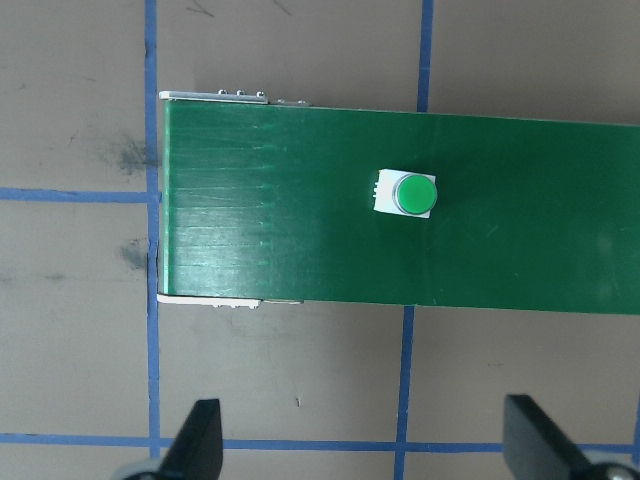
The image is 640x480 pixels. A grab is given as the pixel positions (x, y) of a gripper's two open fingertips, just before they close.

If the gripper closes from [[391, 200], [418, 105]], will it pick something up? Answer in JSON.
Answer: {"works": false, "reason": "finger_hits_object"}

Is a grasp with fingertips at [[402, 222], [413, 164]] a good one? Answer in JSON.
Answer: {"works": true}

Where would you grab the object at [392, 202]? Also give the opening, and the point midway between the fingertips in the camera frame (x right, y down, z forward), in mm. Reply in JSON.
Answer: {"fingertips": [[369, 187], [440, 198]], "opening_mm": 55, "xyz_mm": [60, -33, 350]}

